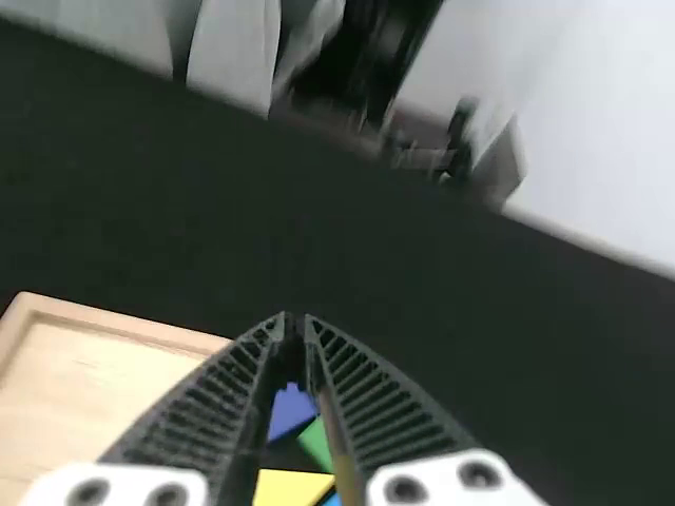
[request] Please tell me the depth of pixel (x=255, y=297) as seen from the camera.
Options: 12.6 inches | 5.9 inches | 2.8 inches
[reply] 12.6 inches
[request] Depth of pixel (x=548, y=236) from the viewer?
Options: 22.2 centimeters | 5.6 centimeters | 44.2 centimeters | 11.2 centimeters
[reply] 44.2 centimeters
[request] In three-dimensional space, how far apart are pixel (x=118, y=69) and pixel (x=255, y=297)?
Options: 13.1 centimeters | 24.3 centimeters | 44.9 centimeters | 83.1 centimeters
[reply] 24.3 centimeters
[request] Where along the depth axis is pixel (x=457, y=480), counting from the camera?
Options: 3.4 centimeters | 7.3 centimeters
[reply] 7.3 centimeters
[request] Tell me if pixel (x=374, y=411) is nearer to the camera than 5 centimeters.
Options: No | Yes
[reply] No
